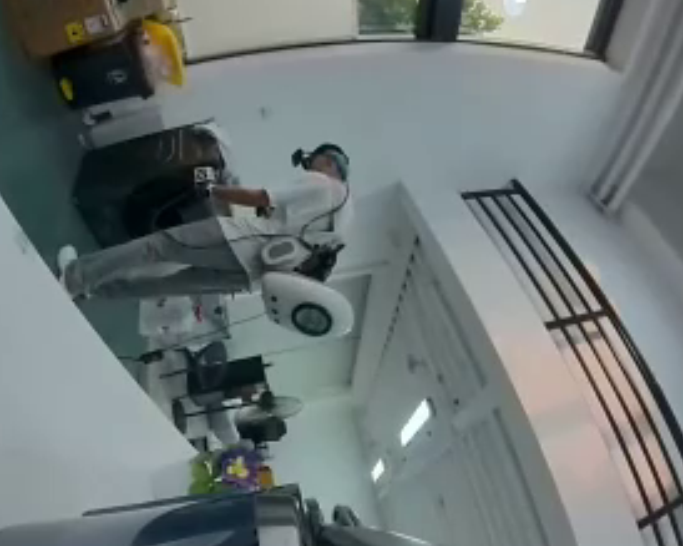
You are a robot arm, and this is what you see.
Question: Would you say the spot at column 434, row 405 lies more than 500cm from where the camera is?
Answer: No.

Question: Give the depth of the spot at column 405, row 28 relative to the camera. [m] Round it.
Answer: About 2.90m.

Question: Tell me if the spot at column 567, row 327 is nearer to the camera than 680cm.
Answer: Yes.

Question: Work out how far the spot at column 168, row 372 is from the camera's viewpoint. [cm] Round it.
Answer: About 356cm.

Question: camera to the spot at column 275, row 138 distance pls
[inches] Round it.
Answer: About 117in.

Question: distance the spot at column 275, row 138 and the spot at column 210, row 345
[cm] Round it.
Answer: About 233cm.

